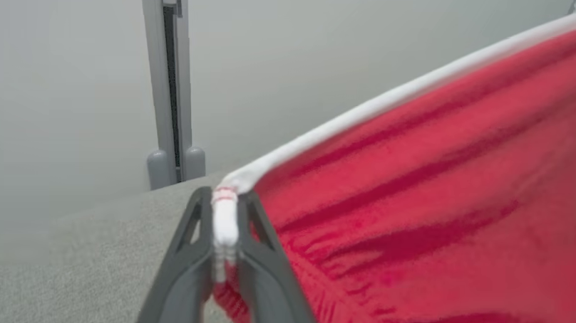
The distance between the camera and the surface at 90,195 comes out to 583mm.
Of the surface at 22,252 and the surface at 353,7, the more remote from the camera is the surface at 353,7.
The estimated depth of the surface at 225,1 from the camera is 548mm.
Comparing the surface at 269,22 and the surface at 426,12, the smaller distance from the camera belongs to the surface at 269,22.
